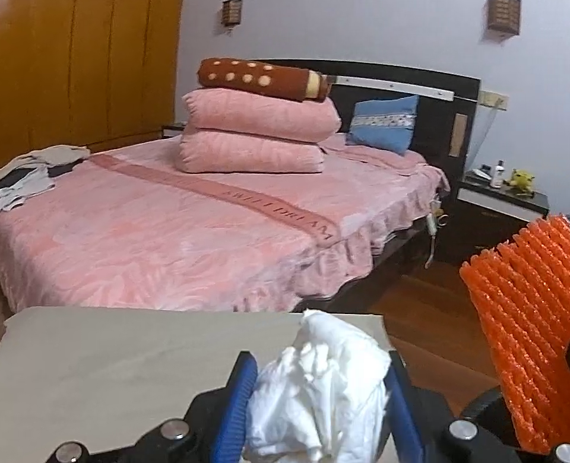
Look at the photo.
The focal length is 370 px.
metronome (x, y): Not in the image.
crumpled white tissue pixel: column 316, row 418
distance from point column 74, row 361 to point column 276, row 101: 122.3cm.
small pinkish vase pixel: No small pinkish vase in view.
